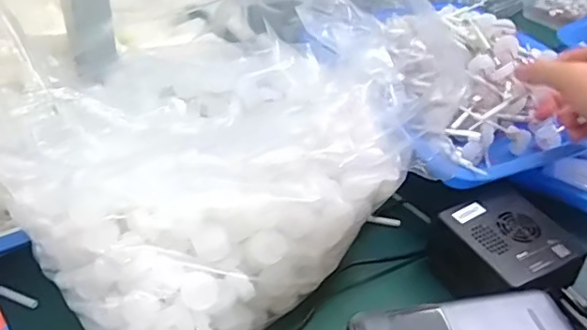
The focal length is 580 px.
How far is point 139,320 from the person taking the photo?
323 millimetres

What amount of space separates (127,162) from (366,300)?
0.194m

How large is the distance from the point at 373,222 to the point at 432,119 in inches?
4.03

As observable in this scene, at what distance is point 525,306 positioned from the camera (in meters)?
0.347

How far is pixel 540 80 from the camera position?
1.383 ft

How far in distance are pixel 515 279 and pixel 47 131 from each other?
0.974ft

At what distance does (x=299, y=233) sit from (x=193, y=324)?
3.29 inches

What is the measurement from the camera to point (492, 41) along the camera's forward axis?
0.490 meters

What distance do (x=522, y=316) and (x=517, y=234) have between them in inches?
2.85

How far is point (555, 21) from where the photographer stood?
801 mm

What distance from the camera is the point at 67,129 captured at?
0.337 meters

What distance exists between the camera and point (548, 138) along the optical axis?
1.565 feet

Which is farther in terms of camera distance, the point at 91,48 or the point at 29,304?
the point at 91,48

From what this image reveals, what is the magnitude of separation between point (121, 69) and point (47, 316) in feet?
0.686

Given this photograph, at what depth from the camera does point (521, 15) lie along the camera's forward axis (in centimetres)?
80.0

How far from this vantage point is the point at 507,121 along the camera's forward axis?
493mm

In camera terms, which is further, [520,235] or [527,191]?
[527,191]

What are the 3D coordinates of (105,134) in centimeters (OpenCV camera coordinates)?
(-11.4, -1.8, 35.1)

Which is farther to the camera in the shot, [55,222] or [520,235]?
[520,235]

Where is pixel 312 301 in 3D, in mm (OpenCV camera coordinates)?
(13, 95, 402)

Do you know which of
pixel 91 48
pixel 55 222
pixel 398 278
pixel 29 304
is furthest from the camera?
pixel 91 48

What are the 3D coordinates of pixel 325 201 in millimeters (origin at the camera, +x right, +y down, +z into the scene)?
(20, 23, 363)

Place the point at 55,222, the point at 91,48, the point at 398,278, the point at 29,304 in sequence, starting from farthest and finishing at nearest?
the point at 91,48 > the point at 398,278 > the point at 29,304 > the point at 55,222
